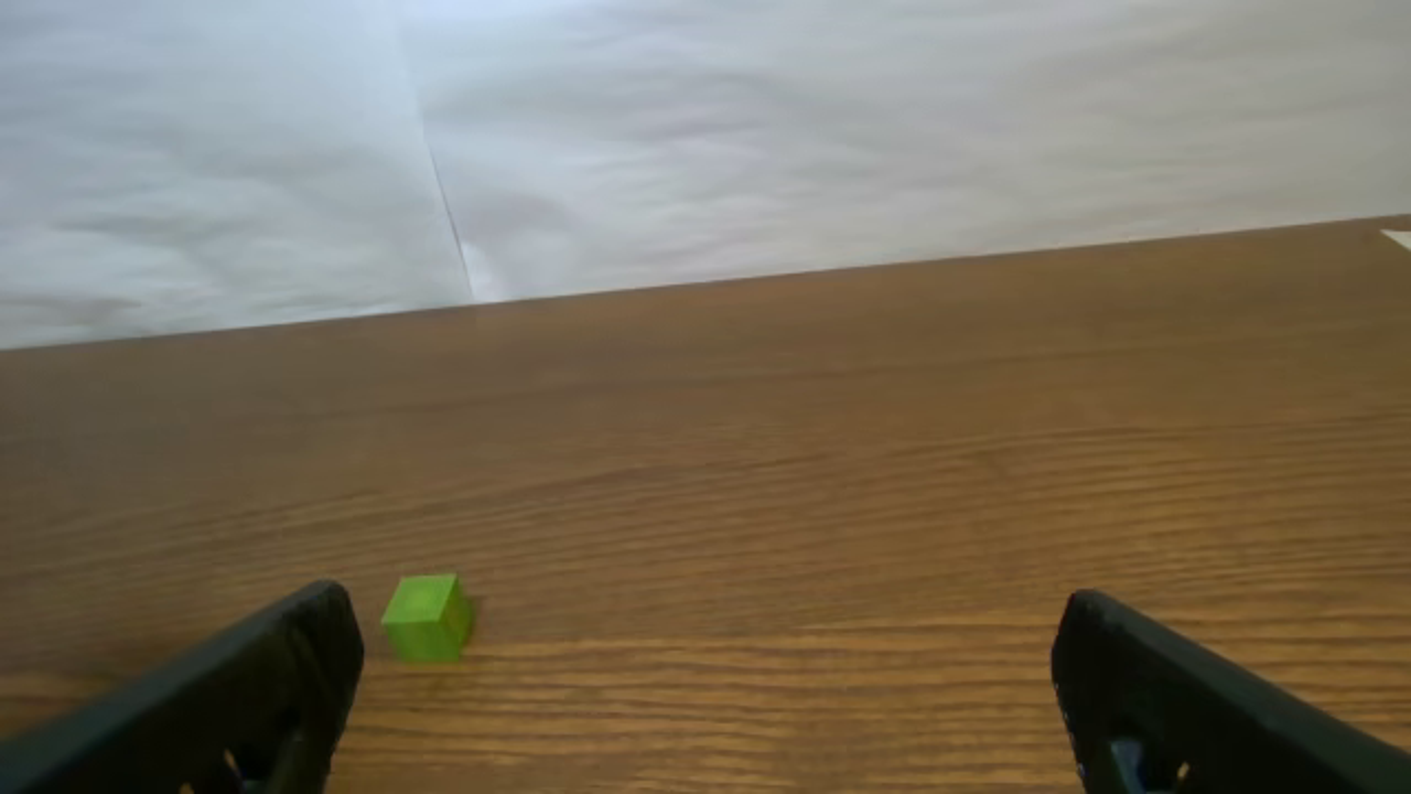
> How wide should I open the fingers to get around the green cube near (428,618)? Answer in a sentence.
Width-wise, the green cube near (428,618) comes in at 1.5 in.
